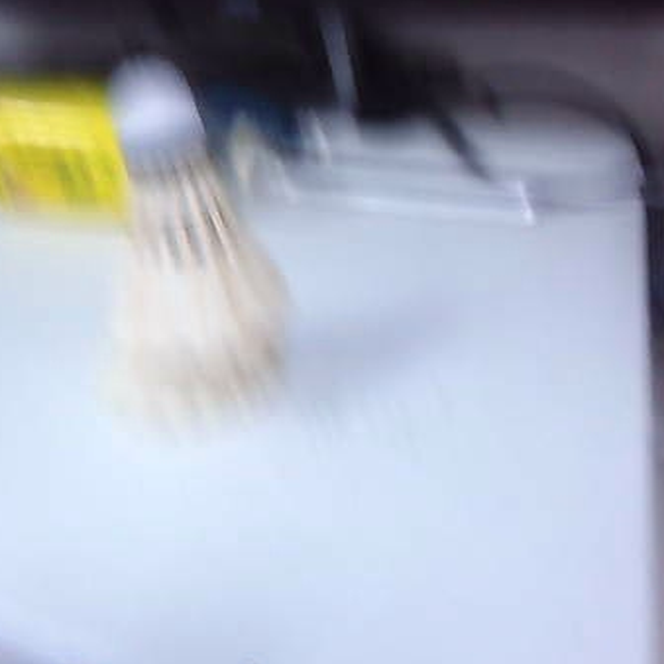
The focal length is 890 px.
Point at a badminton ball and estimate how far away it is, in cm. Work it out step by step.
Pixel: (201, 313)
Opposite edges: (196, 104), (200, 414)
Size in pixels = √((200 - 196)² + (414 - 104)²) = 310 px
Physical size ≈ 9.8 cm
Depth = focal length × physical size / size in pixels = 890 × 9.8 / 310 = 28.1 cm
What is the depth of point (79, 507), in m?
0.270
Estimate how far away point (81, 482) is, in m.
0.281
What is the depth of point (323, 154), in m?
0.525
